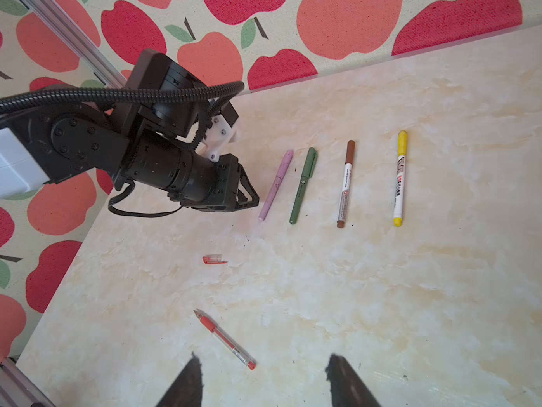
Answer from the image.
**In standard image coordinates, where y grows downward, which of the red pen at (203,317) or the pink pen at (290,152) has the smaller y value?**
The pink pen

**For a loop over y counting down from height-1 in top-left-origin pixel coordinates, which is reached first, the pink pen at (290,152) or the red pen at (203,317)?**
The red pen

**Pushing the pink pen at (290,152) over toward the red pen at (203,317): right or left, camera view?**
Left

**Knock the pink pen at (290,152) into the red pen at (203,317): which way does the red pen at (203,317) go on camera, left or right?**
Left

